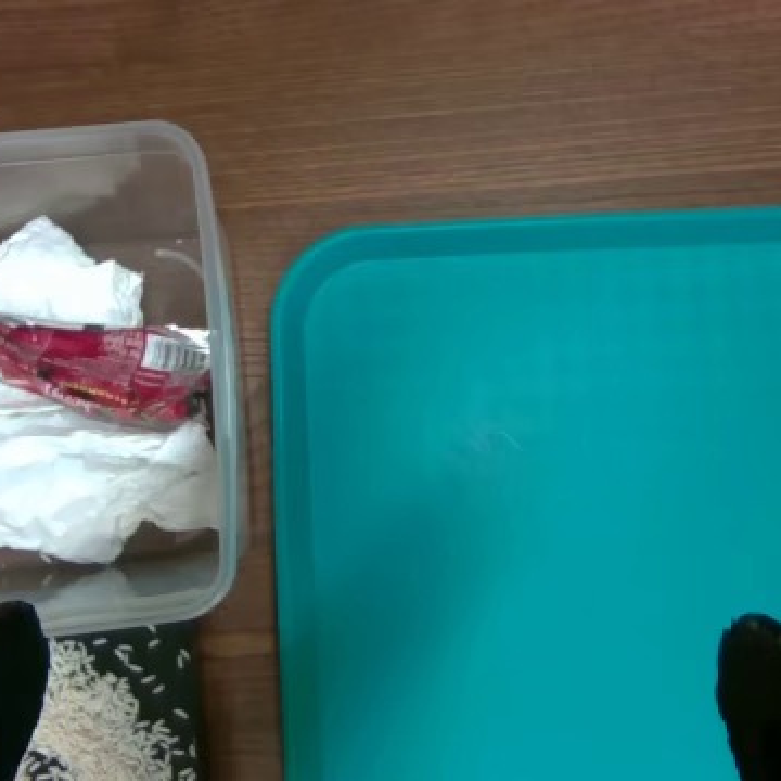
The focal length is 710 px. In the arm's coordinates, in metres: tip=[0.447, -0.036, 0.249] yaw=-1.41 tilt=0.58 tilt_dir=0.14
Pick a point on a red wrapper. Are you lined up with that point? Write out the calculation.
Red wrapper: at (81, 363)
Spot straight below the gripper: (377, 523)
Error right in the picture ≈ -0.136 m
Error up in the picture ≈ 0.073 m
Picture right, in the arm's axes = (cos(yaw), sin(yaw)) = (cos(-1.41), sin(-1.41)) = (0.160, -0.987)
Picture up, in the arm's axes = (-sin(yaw), cos(yaw)) = (0.987, 0.160)
Move = error right · picture right + error up · picture up = -0.136 · (0.160, -0.987) + 0.073 · (0.987, 0.160) = (0.050, 0.146) m
Target = tip + move = (0.447, -0.036) + (0.050, 0.146) = (0.497, 0.110) m
Length of the move = √(0.050² + 0.146²) = 0.154 m
Lined up (within 0.02 m)? 0.154 ≥ 0.02, so no
